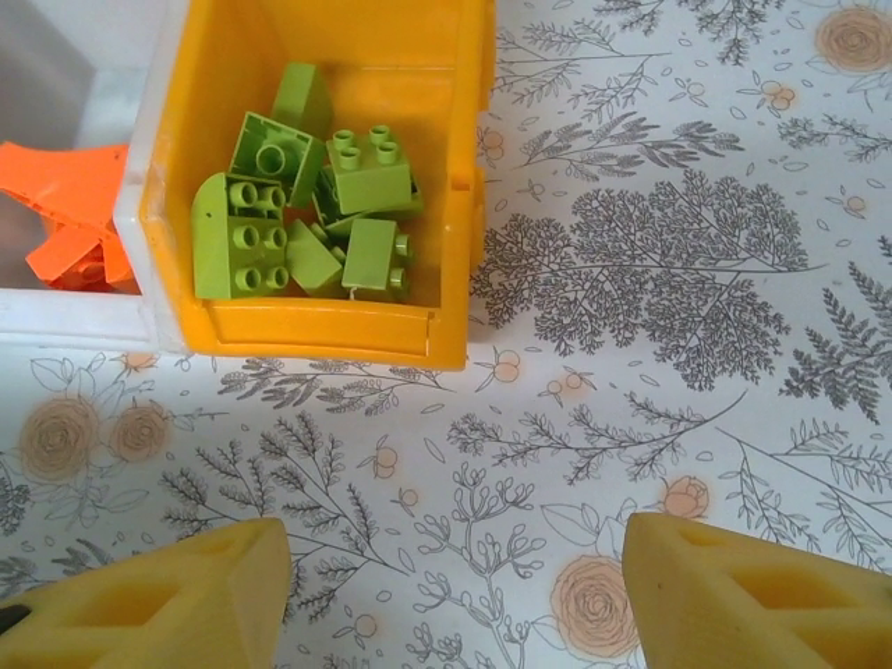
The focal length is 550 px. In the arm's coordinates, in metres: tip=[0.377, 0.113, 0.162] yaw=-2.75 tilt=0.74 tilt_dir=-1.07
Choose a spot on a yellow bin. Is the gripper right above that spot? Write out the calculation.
Yellow bin: at (321, 335)
Going straight down, the gripper lands at: (489, 518)
Offset right in the image ≈ -0.064 m
Offset up in the image ≈ 0.073 m
Image right, in the arm's axes = (cos(yaw), sin(yaw)) = (cos(-2.75), sin(-2.75)) = (-0.924, -0.382)
Image up, in the arm's axes = (-sin(yaw), cos(yaw)) = (0.382, -0.924)
Move = offset right * image right + offset up * image up = -0.064 * (-0.924, -0.382) + 0.073 * (0.382, -0.924) = (0.087, -0.043) m
Goal = tip + move = (0.377, 0.113) + (0.087, -0.043) = (0.464, 0.070) m
Distance to move = sqrt(0.087^2 + (-0.043)^2) = 0.097 m
Lined up (within 0.02 m)? 0.097 >= 0.02, so no
